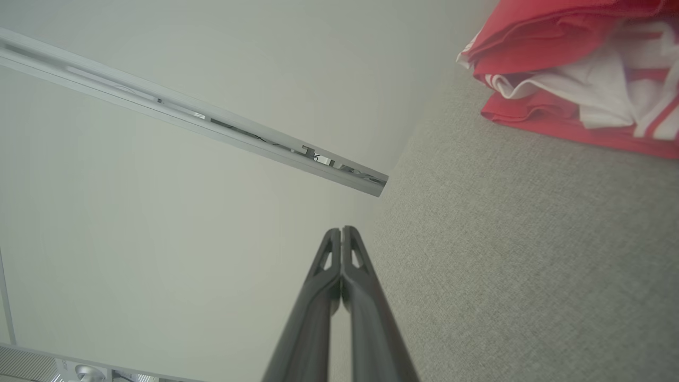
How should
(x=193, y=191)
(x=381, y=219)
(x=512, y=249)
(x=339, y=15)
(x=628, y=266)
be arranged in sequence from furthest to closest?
1. (x=193, y=191)
2. (x=339, y=15)
3. (x=381, y=219)
4. (x=512, y=249)
5. (x=628, y=266)

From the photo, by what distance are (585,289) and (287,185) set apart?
67.1 centimetres

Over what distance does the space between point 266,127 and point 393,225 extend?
18.32 inches

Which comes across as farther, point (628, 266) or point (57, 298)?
point (57, 298)

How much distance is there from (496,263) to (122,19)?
85.1 centimetres

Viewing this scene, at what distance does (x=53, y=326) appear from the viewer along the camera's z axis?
34.58 inches

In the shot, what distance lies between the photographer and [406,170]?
422 millimetres

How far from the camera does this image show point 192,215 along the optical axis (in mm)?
756

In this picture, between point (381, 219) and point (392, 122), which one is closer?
point (381, 219)

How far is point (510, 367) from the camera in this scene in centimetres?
15.6

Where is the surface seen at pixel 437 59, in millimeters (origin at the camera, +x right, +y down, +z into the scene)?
(239, -372, 622)

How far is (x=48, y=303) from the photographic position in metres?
0.85

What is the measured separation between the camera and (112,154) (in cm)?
67.5

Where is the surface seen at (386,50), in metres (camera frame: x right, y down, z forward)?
(0.114, -0.387, 0.614)

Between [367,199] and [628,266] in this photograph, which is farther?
[367,199]

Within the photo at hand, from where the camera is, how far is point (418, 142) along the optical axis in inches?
16.27

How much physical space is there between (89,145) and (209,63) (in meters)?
0.39

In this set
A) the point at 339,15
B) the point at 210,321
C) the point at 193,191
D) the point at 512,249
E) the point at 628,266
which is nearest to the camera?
the point at 628,266

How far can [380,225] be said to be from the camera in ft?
1.44

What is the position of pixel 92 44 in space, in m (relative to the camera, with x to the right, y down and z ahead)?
(-0.568, -0.391, 0.574)

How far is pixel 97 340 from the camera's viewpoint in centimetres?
90.7

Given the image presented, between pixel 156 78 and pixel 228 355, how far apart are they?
2.974ft

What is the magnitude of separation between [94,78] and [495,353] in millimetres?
909
